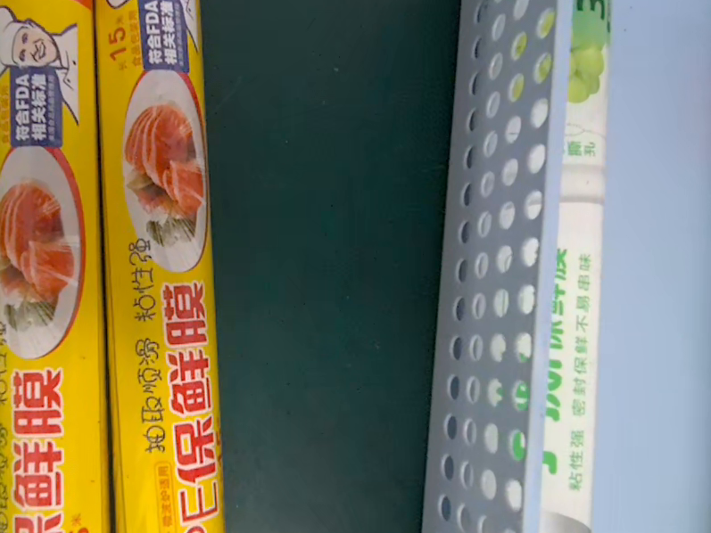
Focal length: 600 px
Give me the range from the camera to point (689, 249). I need it in m. A rough figure will do.
Around 0.31 m.
Could you check if point (181, 427) is closer to the camera than 0.3 m? (Y/N)
Y.
Estimate how far point (71, 86) lies from point (683, 71) in the physical scene. I need it in m. A rough figure will do.
Around 0.27 m.
What's the depth to point (546, 143)? I need it in m. A rough figure will do.
Around 0.21 m.
Check whether point (675, 64) lies at a greater depth than point (128, 492). (Y/N)
Y.
Camera-to-point (71, 86) range? I need it in m. A rough figure will do.
Around 0.20 m.
How far away does point (683, 71) sit from the point where this was shot? I need it in m. A rough figure will do.
Around 0.32 m.
